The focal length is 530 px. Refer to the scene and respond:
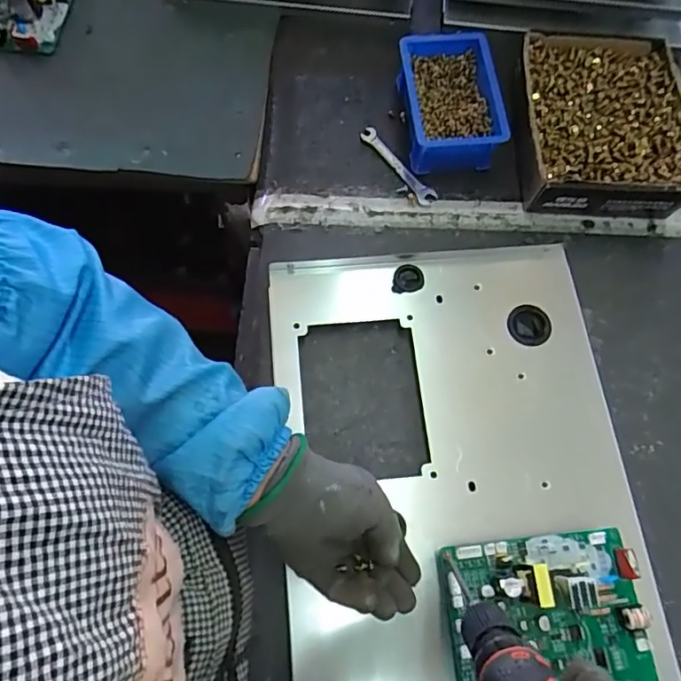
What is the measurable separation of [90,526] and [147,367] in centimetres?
14.0

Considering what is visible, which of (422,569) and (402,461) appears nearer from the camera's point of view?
(422,569)

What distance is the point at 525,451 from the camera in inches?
19.16

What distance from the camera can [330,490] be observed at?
0.365 m

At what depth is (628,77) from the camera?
0.630 meters

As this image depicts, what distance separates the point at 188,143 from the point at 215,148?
3.2cm

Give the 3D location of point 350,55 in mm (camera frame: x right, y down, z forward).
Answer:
(13, -351, 658)

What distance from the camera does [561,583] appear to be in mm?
408

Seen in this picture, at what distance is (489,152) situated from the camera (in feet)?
1.932

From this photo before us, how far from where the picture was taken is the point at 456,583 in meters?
0.424

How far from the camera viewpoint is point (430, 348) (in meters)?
0.523

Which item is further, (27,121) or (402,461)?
(27,121)

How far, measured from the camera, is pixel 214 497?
331mm

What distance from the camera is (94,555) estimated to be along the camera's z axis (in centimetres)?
19.8

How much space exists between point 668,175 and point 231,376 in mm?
523

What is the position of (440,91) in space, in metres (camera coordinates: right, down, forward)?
(0.116, -0.288, 0.619)

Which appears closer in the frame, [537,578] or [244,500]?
[244,500]

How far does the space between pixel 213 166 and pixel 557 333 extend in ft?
1.334

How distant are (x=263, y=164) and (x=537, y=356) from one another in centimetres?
35.9

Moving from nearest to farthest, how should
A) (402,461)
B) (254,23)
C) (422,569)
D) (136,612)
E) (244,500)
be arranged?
1. (136,612)
2. (244,500)
3. (422,569)
4. (402,461)
5. (254,23)

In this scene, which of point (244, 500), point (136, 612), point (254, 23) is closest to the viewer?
point (136, 612)

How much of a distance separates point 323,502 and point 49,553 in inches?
8.07

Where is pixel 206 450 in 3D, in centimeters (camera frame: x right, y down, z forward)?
(-8.3, 6.7, 32.9)
